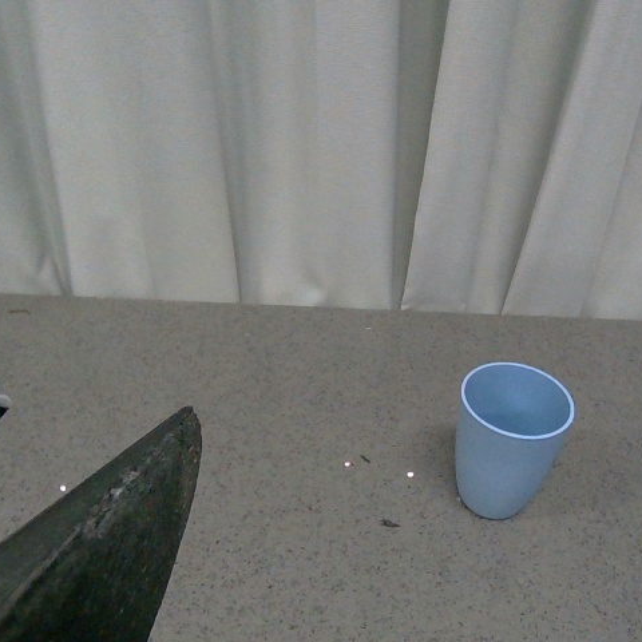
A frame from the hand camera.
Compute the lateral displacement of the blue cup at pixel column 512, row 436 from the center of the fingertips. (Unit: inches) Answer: 3.2 in right
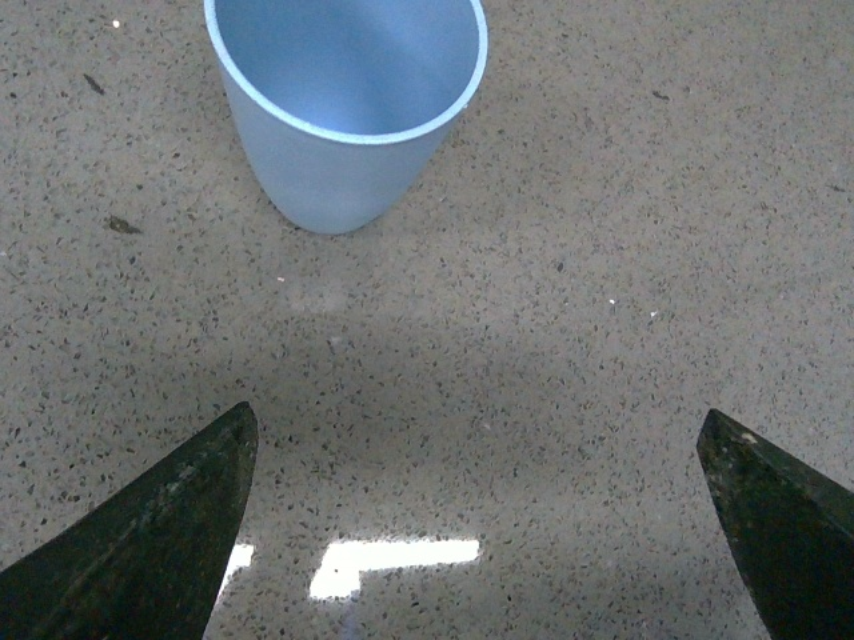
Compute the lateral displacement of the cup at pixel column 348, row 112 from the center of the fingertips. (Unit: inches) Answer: 1.7 in left
